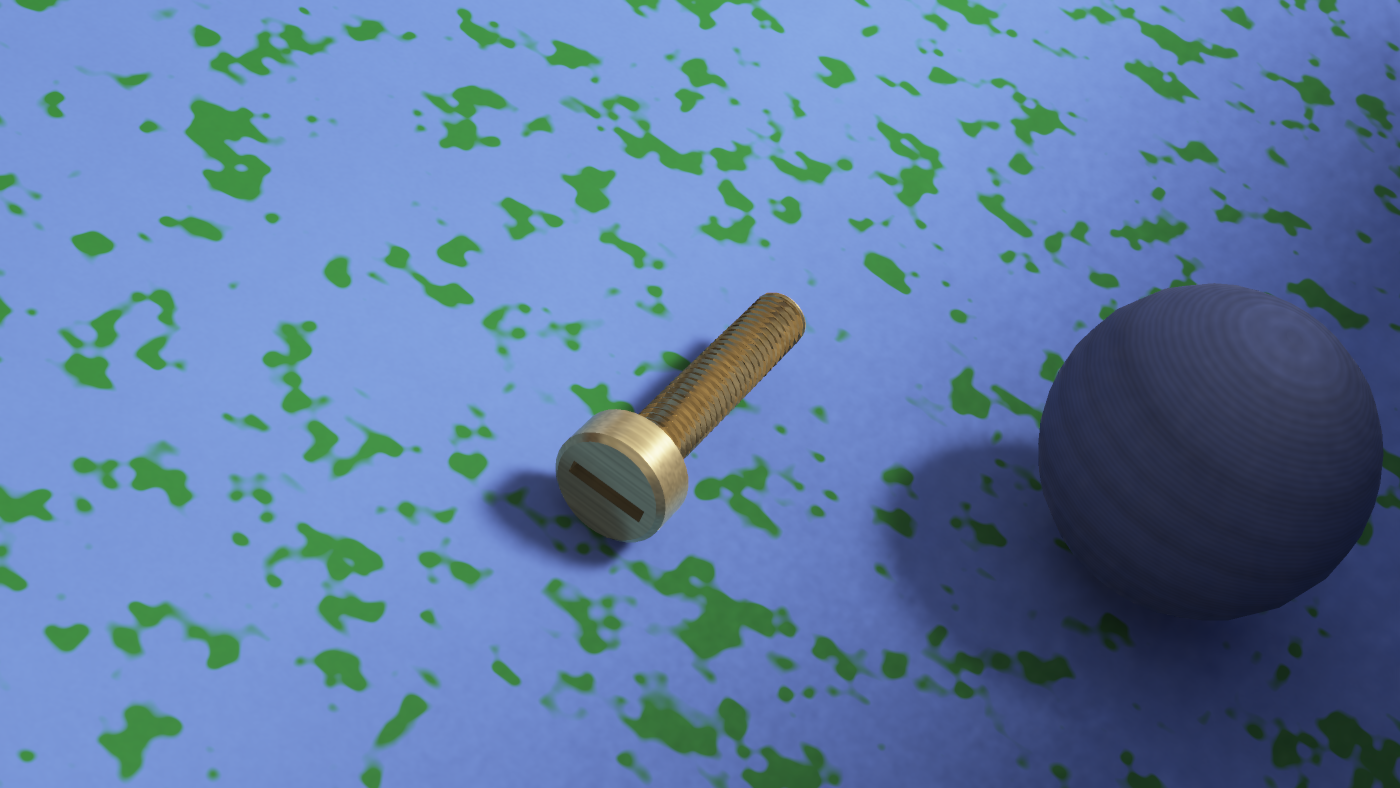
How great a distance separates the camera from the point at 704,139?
334 millimetres

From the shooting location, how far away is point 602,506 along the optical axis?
27.0 cm

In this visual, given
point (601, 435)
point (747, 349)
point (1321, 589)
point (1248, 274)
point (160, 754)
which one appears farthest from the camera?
point (1248, 274)

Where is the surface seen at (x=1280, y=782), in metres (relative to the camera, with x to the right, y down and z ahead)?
(0.073, 0.049, 0.286)

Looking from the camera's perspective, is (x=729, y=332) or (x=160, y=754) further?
(x=729, y=332)

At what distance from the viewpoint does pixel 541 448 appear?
0.280 meters

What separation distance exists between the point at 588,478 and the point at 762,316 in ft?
0.124

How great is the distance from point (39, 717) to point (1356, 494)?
15.4 cm

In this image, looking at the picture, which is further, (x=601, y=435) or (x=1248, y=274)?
(x=1248, y=274)

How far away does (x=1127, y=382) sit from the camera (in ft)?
0.906

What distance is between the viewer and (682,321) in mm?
305

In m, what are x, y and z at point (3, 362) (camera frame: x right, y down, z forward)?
(-0.079, -0.004, 0.260)

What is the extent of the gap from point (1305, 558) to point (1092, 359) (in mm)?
35

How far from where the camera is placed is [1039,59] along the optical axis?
38.0 centimetres

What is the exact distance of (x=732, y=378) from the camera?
11.24 inches

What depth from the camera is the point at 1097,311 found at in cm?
33.9

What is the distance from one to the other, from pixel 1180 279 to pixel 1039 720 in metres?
0.098
